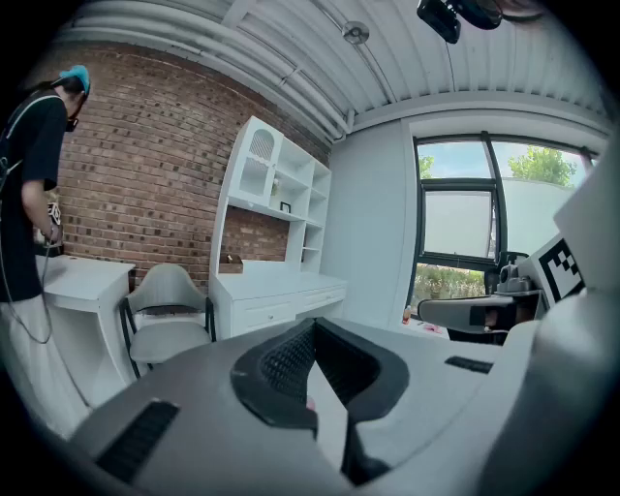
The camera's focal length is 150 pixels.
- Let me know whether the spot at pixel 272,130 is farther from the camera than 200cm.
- no
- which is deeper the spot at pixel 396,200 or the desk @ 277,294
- the spot at pixel 396,200
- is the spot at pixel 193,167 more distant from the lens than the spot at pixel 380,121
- no
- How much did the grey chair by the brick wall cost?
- The photo can't show what the chair cost.
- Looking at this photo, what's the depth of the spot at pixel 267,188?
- 100.0cm
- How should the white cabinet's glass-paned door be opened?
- Pull it open gently by its edge or handle, without pressing on the panes.
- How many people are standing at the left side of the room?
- One person
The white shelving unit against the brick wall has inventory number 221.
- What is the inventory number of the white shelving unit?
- The white shelving unit's inventory number is 221.
